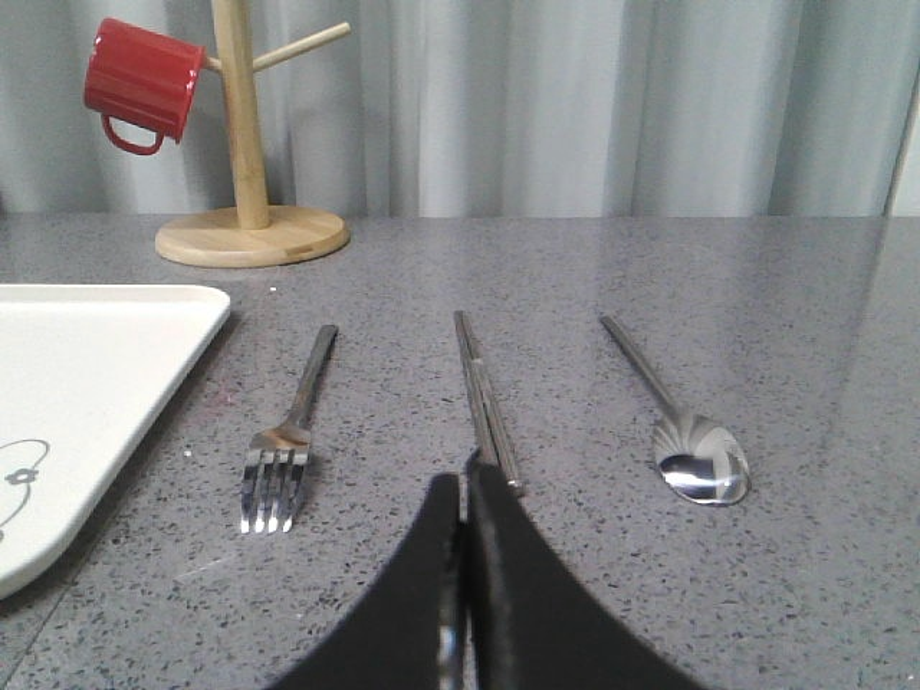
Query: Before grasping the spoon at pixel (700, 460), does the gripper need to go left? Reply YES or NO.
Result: NO
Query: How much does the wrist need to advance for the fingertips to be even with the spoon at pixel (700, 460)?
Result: Close to 16 cm.
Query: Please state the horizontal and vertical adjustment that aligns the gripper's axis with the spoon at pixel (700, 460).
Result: Move 10 cm right and 8 cm down.
